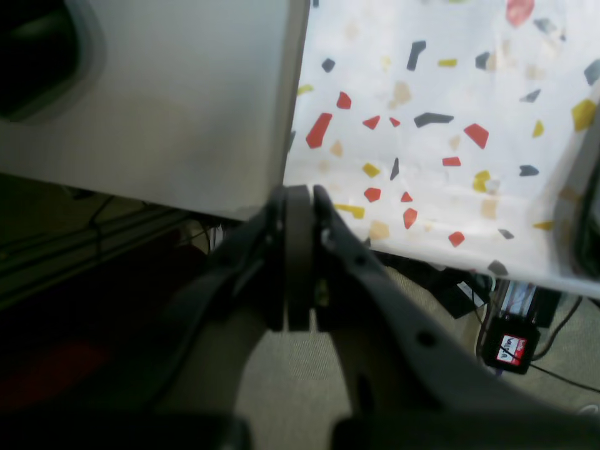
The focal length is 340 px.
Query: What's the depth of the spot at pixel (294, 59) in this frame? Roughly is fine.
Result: Around 197 millimeters.
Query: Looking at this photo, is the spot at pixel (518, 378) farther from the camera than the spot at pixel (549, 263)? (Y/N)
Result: Y.
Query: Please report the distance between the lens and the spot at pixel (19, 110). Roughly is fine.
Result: Around 250 millimeters.
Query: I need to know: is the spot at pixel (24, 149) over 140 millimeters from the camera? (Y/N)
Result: Y.
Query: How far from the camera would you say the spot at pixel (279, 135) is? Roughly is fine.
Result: Around 210 millimeters.
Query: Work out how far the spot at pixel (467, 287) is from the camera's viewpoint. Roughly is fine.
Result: Around 969 millimeters.
